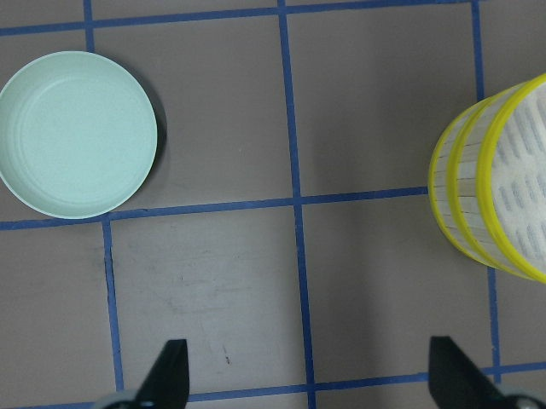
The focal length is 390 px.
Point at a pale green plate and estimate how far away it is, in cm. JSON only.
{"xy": [78, 131], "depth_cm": 48.8}
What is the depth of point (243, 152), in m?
0.496
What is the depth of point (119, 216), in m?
0.495
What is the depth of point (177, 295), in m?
0.498
